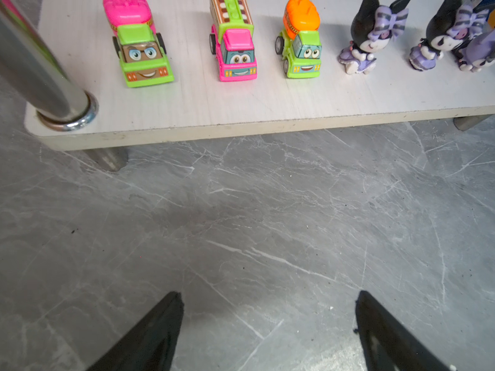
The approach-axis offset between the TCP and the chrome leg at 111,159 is 101 millimetres.
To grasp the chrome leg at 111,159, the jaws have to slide left.
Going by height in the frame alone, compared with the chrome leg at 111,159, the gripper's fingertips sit lower.
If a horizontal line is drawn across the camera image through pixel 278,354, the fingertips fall above it.
